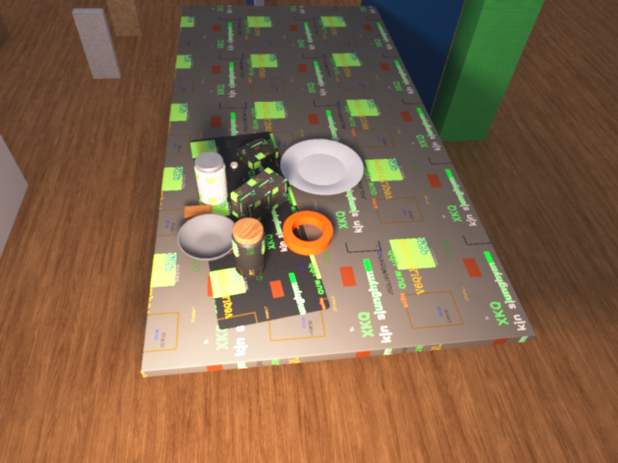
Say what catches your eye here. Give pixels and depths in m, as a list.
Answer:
- bowl [206, 237]: 1.069 m
- block [196, 211]: 1.100 m
- jar [211, 178]: 1.069 m
- box [257, 153]: 1.235 m

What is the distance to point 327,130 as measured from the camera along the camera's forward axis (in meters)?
1.364

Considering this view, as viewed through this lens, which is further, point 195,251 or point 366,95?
point 366,95

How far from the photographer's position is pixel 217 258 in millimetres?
1001

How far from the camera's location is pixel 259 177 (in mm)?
1113

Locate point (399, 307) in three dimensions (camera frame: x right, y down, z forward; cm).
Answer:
(19.2, 16.1, 98.0)

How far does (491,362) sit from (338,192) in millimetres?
990

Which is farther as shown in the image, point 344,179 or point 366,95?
point 366,95

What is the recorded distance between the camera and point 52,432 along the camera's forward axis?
146.4 cm

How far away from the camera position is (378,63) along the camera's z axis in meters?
1.633

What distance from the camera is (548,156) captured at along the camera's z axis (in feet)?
8.281

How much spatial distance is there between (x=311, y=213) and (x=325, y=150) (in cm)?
25.9

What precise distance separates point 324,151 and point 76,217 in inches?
52.09

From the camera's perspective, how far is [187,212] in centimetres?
109.5

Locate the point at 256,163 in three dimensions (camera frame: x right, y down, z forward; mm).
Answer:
(-139, -178, 1224)

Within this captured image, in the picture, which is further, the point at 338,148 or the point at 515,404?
the point at 515,404

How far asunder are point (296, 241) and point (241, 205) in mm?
152

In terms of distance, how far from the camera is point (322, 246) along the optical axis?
1050 millimetres
